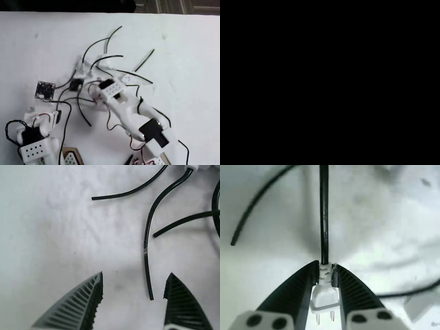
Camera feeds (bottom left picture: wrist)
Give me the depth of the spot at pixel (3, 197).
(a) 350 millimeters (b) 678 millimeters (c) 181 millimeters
(c) 181 millimeters
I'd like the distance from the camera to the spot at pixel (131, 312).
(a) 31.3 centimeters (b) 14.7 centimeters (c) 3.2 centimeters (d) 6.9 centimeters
(b) 14.7 centimeters
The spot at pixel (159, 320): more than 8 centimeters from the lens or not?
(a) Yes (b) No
(a) Yes
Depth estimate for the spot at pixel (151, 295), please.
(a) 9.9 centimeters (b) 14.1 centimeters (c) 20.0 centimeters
(b) 14.1 centimeters
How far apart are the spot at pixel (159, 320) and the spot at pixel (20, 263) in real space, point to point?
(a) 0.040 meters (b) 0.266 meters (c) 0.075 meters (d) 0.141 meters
(d) 0.141 meters
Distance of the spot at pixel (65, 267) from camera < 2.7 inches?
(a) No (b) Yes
(a) No
